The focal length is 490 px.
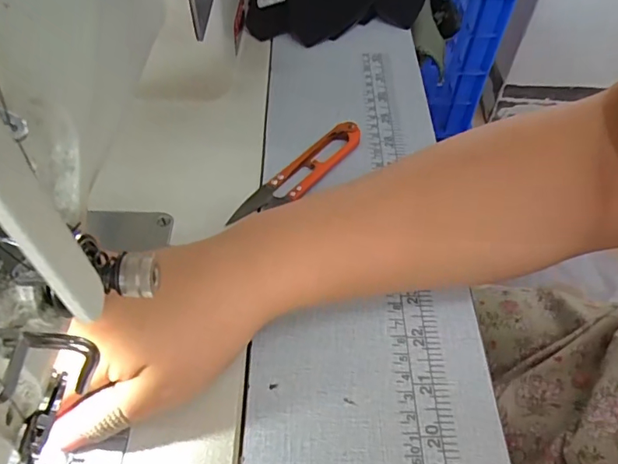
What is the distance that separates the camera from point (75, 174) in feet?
0.472

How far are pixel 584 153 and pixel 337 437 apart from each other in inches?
7.44

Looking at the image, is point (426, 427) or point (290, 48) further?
point (290, 48)

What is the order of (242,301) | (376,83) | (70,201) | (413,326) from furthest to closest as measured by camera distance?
(376,83) > (413,326) > (242,301) > (70,201)

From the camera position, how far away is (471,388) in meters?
0.249

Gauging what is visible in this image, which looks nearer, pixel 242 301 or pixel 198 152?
pixel 242 301

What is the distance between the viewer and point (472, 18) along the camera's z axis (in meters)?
0.729

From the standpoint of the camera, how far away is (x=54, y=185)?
0.141 meters

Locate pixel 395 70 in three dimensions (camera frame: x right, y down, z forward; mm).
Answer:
(72, -135, 407)

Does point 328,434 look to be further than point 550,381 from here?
No

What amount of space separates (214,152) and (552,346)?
33.2 centimetres

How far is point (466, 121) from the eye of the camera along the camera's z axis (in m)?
0.870

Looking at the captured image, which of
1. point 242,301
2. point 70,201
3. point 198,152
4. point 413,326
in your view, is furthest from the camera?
point 198,152

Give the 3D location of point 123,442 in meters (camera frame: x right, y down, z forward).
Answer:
(-0.087, 0.098, 0.228)

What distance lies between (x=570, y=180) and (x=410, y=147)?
12.6cm

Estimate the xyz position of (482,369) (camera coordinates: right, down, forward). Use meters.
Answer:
(0.090, 0.072, 0.255)

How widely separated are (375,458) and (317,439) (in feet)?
0.093

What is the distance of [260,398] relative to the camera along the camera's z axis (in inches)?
9.56

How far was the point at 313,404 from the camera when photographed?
9.51 inches

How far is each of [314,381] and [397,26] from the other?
0.333 metres

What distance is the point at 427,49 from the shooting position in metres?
0.451

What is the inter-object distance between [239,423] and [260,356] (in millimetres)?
35

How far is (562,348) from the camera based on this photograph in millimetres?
419
